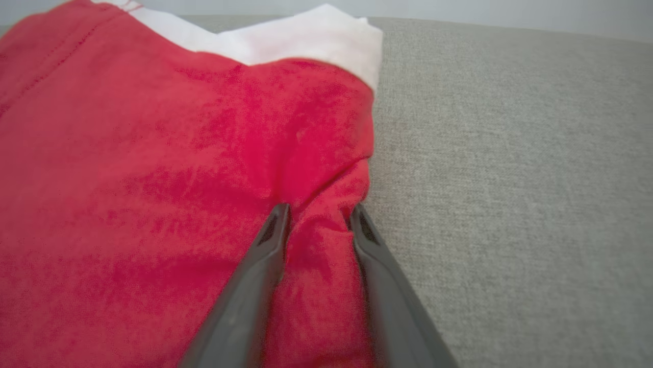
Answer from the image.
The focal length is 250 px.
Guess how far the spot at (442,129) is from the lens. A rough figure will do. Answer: 127 mm
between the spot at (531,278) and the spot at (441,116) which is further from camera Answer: The spot at (441,116)
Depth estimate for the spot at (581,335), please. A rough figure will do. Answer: 79 mm
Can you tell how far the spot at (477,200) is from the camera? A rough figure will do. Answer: 105 mm
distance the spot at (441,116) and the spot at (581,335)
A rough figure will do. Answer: 109 mm
